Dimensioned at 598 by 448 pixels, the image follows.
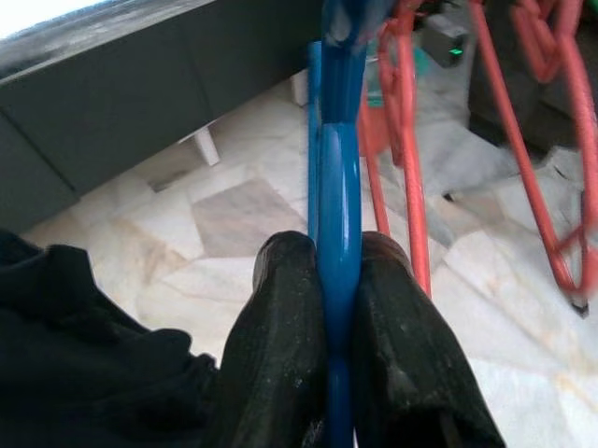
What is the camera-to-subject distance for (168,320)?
3.010ft

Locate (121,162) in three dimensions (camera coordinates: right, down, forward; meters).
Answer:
(-0.428, -0.141, 0.887)

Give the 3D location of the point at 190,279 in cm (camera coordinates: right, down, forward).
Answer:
(-29.2, 14.8, 97.5)

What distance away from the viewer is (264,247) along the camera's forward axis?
90 mm

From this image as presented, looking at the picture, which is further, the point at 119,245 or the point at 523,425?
the point at 119,245

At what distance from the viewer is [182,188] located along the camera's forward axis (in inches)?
45.20

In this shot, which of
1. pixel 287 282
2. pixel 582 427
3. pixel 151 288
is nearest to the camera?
pixel 287 282

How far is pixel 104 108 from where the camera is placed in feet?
2.631

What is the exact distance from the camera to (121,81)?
2.586 ft

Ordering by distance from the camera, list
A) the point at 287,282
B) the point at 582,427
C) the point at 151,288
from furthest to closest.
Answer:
the point at 151,288, the point at 582,427, the point at 287,282

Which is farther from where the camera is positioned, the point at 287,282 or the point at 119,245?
the point at 119,245

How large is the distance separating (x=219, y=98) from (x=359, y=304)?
95.0cm

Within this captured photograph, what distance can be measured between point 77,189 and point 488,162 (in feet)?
3.631

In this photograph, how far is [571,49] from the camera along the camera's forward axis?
0.199 metres

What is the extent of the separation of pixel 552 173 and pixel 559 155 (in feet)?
0.171

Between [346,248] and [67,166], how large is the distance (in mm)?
928

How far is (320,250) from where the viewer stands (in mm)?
77

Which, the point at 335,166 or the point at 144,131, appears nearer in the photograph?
the point at 335,166

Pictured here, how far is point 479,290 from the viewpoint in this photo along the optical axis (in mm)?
908

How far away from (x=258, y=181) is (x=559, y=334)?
0.856 metres

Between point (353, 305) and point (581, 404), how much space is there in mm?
956

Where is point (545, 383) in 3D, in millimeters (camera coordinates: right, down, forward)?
(509, 339, 790)

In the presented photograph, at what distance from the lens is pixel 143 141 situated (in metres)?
0.884
